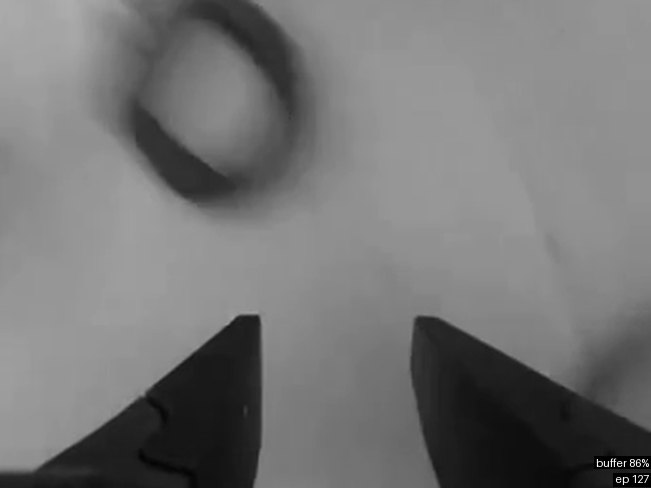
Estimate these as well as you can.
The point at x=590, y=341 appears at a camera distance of one hundred thirty-seven millimetres.
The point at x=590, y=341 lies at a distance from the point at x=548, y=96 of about fifty-six millimetres.
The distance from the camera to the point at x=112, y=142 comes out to one hundred fifty millimetres.
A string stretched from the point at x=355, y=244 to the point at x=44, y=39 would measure ninety-six millimetres.
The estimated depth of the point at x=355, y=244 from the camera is one hundred forty-three millimetres.
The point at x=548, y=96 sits one hundred forty-five millimetres from the camera.
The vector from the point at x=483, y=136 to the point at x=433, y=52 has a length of twenty-four millimetres.
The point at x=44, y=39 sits one hundred fifty-six millimetres from the camera.
